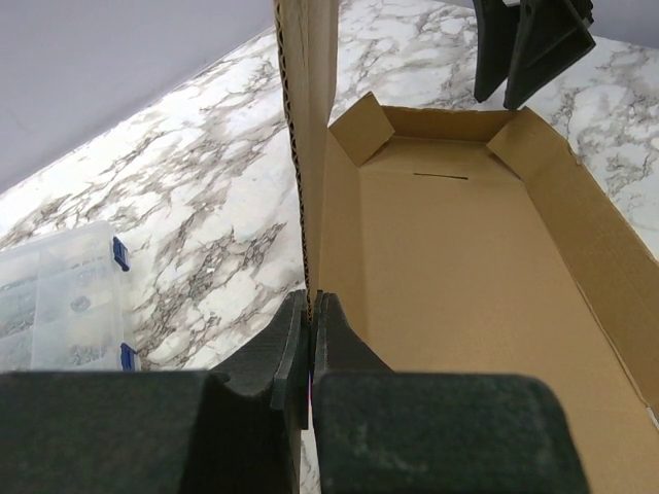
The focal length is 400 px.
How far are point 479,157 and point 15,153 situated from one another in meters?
0.563

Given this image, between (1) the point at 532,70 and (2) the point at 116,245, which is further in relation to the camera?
(2) the point at 116,245

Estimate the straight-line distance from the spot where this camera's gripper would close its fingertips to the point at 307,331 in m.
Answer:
0.033

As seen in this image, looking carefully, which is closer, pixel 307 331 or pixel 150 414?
pixel 150 414

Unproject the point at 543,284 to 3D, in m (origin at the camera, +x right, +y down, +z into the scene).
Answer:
(0.175, 0.027, 0.335)

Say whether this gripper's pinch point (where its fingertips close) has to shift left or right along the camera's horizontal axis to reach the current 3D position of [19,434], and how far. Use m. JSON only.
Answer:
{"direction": "left", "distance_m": 0.018}

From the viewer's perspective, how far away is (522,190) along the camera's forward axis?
417 mm

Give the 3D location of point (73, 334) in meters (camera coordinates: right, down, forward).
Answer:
(-0.208, 0.067, 0.321)

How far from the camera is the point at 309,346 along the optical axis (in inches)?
4.56

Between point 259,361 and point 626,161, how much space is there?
517 mm

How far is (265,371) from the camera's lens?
3.08 inches

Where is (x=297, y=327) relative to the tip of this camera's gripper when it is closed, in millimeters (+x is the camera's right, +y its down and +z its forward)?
(-3, 1, -42)

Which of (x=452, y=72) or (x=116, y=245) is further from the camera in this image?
(x=452, y=72)

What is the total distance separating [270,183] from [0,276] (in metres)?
0.277

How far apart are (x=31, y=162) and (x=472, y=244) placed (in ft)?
1.805

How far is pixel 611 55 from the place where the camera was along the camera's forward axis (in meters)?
0.581

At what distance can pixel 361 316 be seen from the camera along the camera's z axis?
1.004 ft

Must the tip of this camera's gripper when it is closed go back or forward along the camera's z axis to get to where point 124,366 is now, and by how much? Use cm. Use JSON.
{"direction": "forward", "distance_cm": 15.3}

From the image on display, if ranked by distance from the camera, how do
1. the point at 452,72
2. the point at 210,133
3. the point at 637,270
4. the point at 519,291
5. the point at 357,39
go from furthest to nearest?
the point at 357,39 → the point at 452,72 → the point at 210,133 → the point at 519,291 → the point at 637,270

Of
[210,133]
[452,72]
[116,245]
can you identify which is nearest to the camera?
[116,245]

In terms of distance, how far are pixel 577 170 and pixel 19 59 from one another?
1.990ft

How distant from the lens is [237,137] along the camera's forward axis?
20.83 inches

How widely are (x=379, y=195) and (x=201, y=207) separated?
0.203 metres

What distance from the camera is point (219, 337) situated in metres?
0.358

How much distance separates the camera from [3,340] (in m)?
0.327

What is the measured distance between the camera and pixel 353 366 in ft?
0.267

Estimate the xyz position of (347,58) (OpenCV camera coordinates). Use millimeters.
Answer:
(23, -304, 629)
